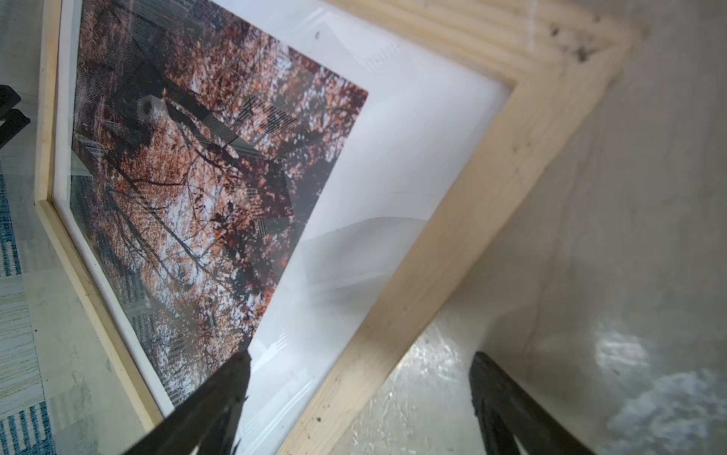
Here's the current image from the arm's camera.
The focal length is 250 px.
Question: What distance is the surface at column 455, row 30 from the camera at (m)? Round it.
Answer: 0.09

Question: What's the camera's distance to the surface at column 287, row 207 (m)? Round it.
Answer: 0.14

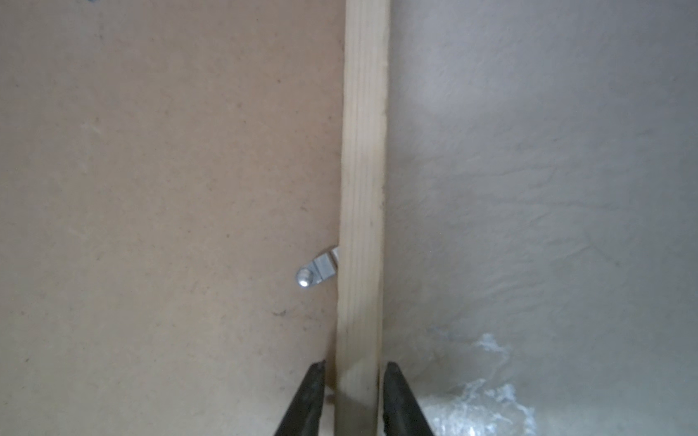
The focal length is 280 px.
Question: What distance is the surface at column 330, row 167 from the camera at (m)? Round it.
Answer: 0.11

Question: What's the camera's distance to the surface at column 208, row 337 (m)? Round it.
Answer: 0.12

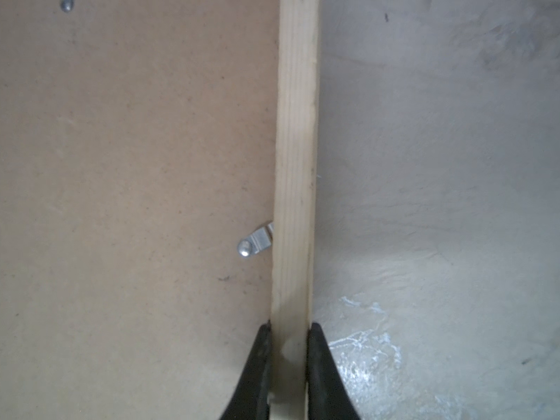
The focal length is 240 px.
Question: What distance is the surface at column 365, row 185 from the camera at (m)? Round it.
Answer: 0.14

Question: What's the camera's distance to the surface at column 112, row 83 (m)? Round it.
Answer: 0.16

